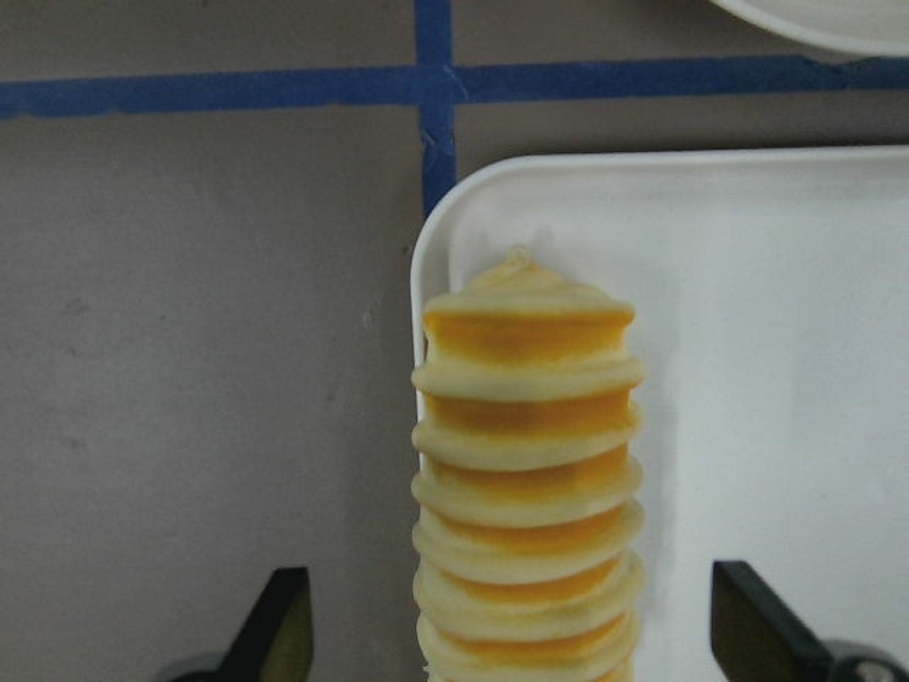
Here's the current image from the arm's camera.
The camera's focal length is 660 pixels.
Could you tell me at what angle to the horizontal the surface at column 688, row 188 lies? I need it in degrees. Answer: 3
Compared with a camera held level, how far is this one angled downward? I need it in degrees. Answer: 74
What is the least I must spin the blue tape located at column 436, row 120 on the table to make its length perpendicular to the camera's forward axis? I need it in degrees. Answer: 90
